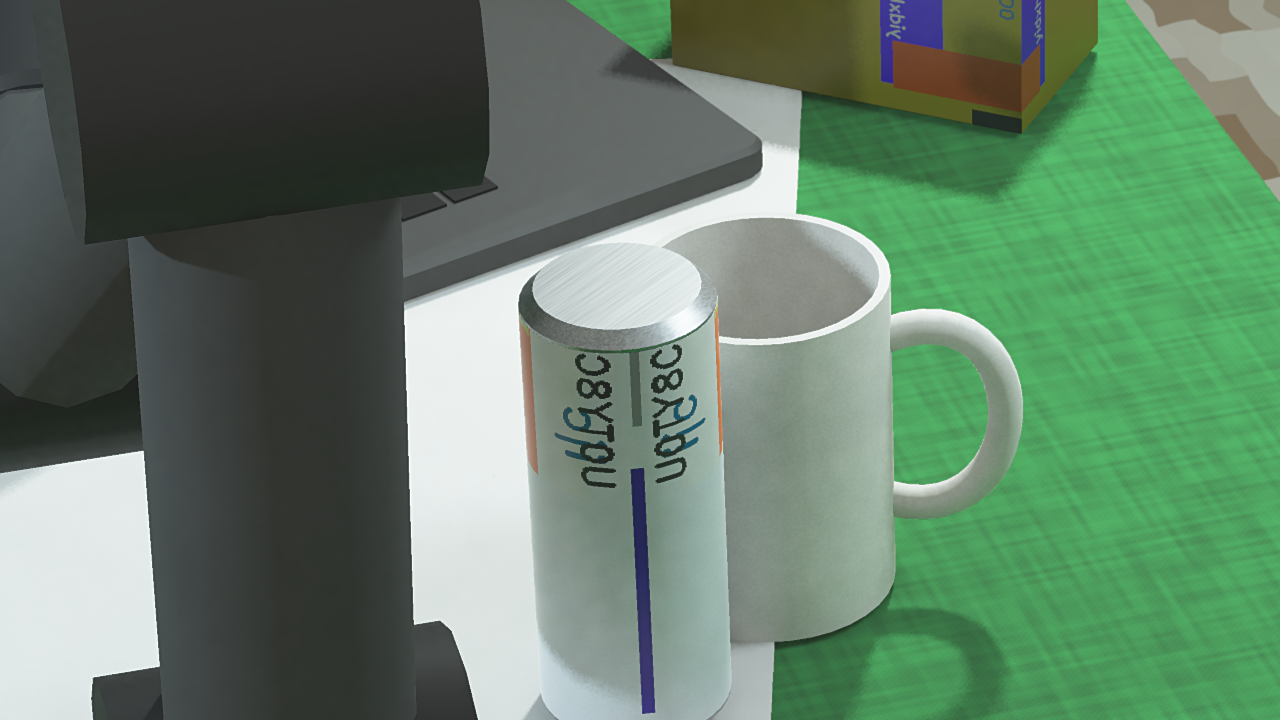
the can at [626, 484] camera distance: 1.5 meters
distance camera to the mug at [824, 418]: 1.5 meters
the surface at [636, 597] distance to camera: 1.5 meters
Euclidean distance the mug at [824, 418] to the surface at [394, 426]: 0.3 meters
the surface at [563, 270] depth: 1.5 meters
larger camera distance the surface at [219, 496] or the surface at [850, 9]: the surface at [850, 9]
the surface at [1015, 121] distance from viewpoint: 1.8 meters
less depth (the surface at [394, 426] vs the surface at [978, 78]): the surface at [394, 426]
